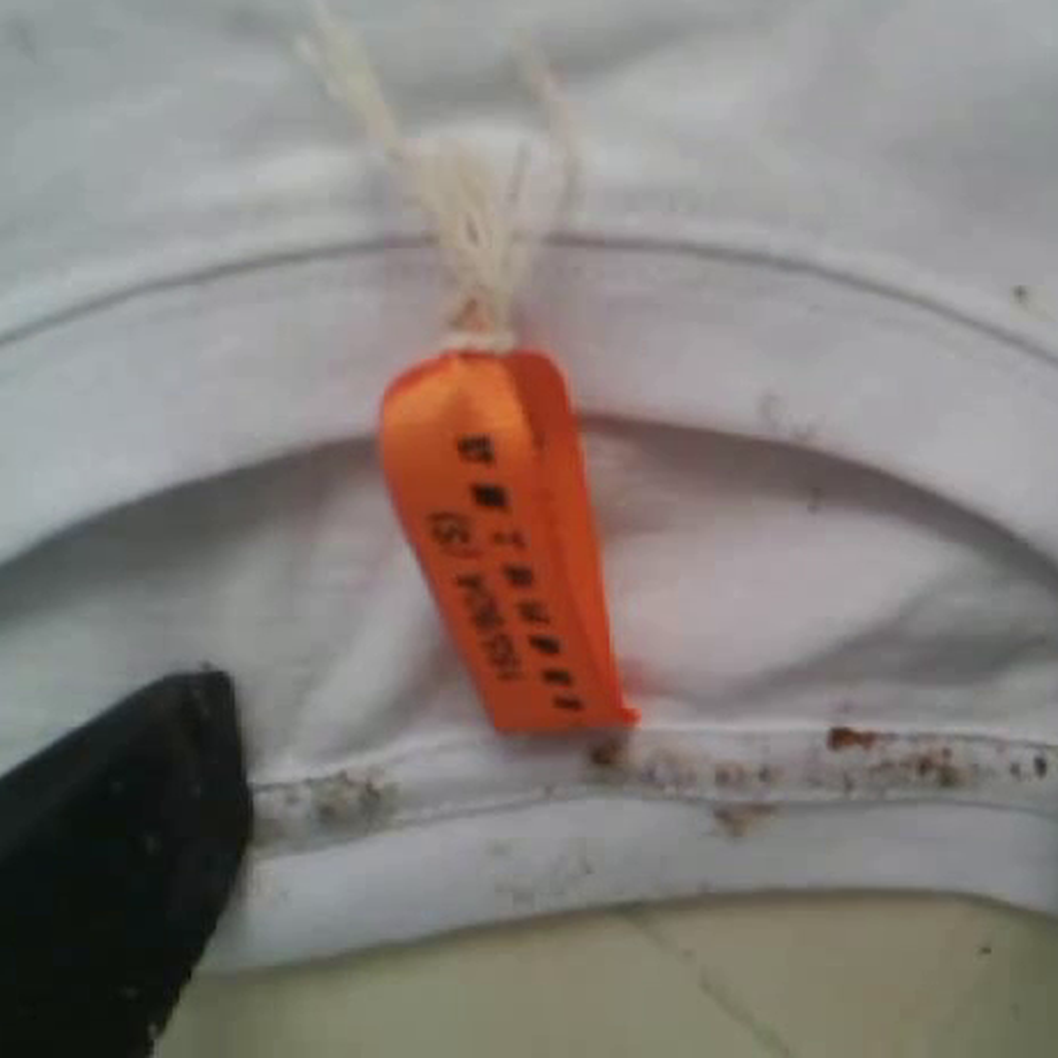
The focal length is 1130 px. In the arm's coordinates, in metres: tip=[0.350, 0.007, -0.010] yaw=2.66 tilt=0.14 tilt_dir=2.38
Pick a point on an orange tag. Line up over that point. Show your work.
Orange tag: at (507, 541)
Going straight down, the gripper lands at: (674, 688)
Error right in the picture ~ -0.017 m
Error up in the picture ~ 0.028 m
Picture right, in the arm's axes = (cos(yaw), sin(yaw)) = (cos(2.66), sin(2.66)) = (-0.886, 0.463)
Picture up, in the arm's axes = (-sin(yaw), cos(yaw)) = (-0.463, -0.886)
Move = error right * picture right + error up * picture up = -0.017 * (-0.886, 0.463) + 0.028 * (-0.463, -0.886) = (0.002, -0.033) m
Target = tip + move = (0.350, 0.007) + (0.002, -0.033) = (0.352, -0.026) m
Length of the move = sqrt(0.002**2 + (-0.033)**2) = 0.033 m
Lined up already (within 0.02 m)? 0.033 >= 0.02, so no
